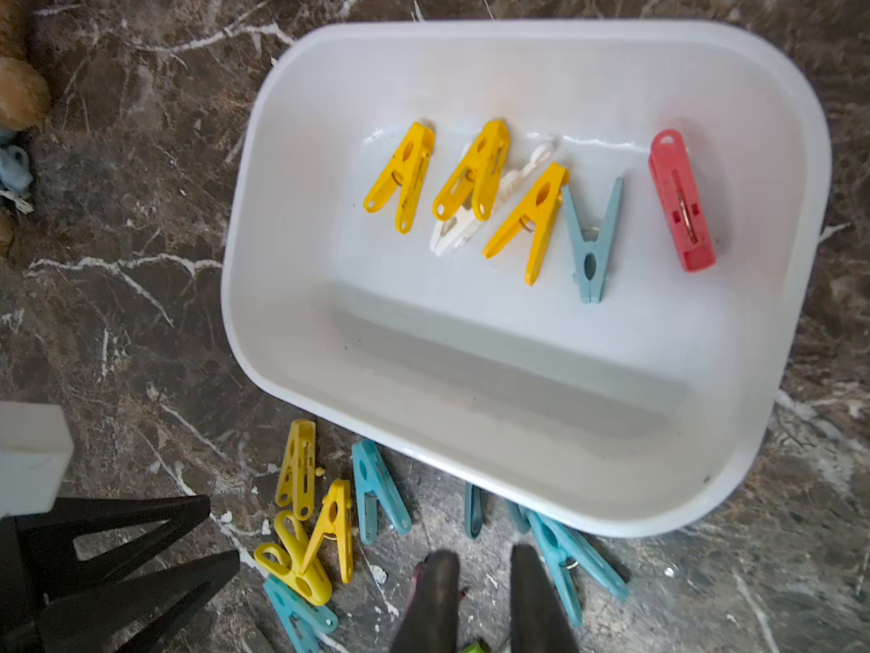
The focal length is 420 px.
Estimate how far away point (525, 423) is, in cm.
21.6
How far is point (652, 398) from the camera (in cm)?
19.8
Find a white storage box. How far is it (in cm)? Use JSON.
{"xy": [466, 413], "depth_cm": 22.3}
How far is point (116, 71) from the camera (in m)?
0.37
